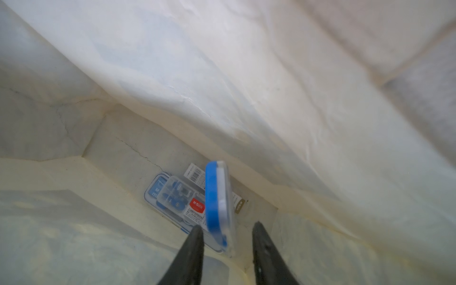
From what the wrist cam shows, up or down to be dead-on the canvas bag at (222,73)? Reply in plain English. For pointing at the canvas bag at (222,73), the required shift in the wrist image is up.
Lateral shift needed to align the end effector with the canvas bag at (222,73)? Reply in plain English. The left/right displacement of the canvas bag at (222,73) relative to the tool tip is 4 mm left.
what's the forward distance to the canvas bag at (222,73) from the fingertips along the gripper's axis
Reply in plain English. Along where the gripper points, the separation between its tips and the canvas bag at (222,73) is 55 mm.
